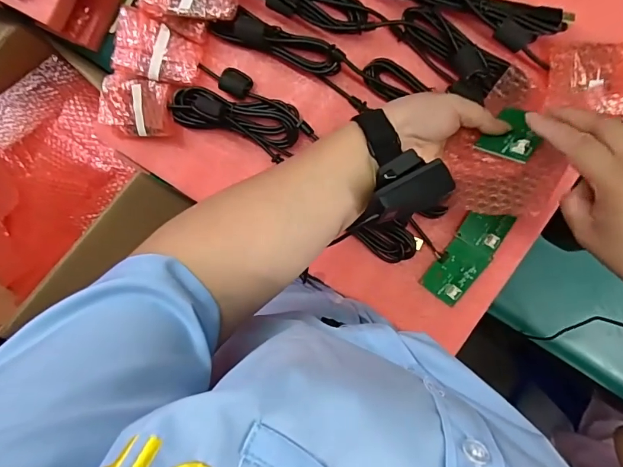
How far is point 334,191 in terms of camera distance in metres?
0.321

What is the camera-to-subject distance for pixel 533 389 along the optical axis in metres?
1.120

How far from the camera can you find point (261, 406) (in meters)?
0.148

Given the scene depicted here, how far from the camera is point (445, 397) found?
0.211 meters

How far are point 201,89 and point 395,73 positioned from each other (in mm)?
210

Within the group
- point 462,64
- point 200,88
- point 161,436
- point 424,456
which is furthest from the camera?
point 200,88

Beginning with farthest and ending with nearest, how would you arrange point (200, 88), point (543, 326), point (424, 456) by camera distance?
1. point (543, 326)
2. point (200, 88)
3. point (424, 456)

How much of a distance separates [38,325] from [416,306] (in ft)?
1.153

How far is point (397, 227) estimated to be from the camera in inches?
16.98

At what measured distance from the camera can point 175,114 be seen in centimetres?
45.5

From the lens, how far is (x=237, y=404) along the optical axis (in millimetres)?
144

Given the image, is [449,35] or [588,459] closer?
[449,35]

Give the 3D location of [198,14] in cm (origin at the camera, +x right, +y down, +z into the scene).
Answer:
(-11.5, -22.3, 42.2)

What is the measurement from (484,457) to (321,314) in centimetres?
23.5

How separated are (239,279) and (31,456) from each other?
0.510 ft

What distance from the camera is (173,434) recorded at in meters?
0.132

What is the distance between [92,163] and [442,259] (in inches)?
24.38

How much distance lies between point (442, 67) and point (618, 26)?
0.175m

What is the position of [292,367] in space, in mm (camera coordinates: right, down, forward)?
(-8, 57, 176)

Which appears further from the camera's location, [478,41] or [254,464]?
[478,41]

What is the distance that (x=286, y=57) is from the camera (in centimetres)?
44.7

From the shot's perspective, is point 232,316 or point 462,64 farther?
point 462,64

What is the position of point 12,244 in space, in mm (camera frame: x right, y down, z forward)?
(-555, 20, 769)
